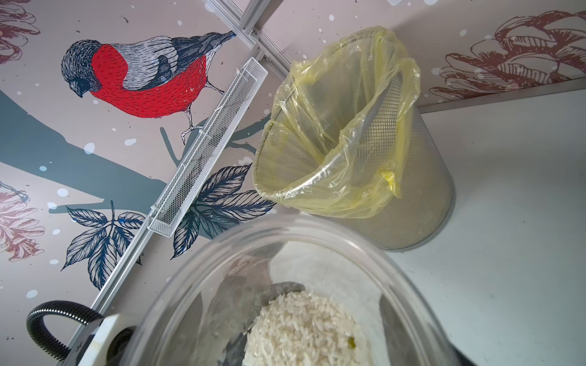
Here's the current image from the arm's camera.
For pixel (528, 58) versus pixel (464, 303), closer to the camera is pixel (464, 303).
The range from the camera to pixel (215, 56) is 57.2 cm.
The camera is separated from pixel (111, 12) by 45.8 cm.
Pixel (145, 82) is at a depth of 50.2 cm.
Measured from the camera, pixel (205, 158) is 54.3 cm away.
